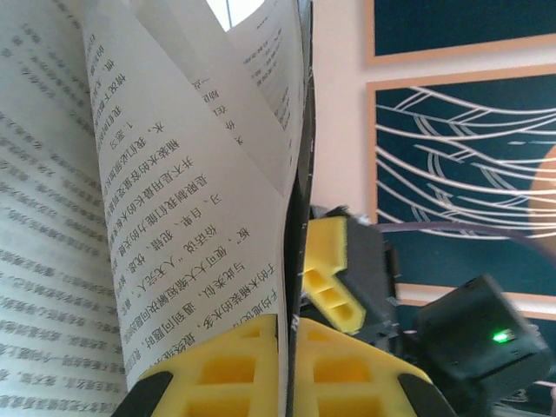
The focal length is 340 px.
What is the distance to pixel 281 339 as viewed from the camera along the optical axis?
0.244 feet

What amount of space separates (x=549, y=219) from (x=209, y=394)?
544mm

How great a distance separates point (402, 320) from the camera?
59.3 cm

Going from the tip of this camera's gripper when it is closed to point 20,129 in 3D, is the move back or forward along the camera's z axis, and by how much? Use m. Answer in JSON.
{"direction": "forward", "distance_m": 0.045}

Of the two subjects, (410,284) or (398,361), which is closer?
(398,361)

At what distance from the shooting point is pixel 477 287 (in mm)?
230

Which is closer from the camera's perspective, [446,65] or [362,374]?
[362,374]

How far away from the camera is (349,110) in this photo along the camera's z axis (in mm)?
468

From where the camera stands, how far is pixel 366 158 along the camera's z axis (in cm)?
49.1

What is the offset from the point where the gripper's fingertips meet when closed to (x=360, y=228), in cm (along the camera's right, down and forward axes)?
(4.5, -2.4, 9.5)

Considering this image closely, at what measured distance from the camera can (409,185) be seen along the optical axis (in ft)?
1.616

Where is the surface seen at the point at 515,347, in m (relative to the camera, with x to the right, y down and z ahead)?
(0.149, 0.085, 0.211)

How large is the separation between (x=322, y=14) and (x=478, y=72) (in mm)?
202

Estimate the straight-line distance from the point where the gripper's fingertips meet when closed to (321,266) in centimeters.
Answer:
7.2

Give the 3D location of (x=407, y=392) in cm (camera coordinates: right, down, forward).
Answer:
(2.2, 3.1, 5.8)

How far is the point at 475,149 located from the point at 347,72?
19.6 centimetres

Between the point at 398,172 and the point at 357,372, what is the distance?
0.456m

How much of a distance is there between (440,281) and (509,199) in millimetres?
162

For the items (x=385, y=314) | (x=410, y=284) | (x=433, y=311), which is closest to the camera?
(x=385, y=314)

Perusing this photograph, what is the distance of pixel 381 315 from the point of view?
16.7cm

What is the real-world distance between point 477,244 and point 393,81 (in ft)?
0.869

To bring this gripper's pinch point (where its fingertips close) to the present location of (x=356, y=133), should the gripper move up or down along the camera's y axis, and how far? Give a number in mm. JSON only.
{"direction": "up", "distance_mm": 142}

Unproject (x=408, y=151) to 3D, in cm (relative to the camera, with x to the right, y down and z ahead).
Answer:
(18.3, -8.1, 47.3)

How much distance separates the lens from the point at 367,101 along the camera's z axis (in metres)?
0.459

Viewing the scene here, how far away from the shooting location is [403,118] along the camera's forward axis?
0.458 meters

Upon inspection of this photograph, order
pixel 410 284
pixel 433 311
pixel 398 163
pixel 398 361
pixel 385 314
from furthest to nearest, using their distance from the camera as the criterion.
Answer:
pixel 410 284 > pixel 398 163 > pixel 433 311 > pixel 385 314 > pixel 398 361
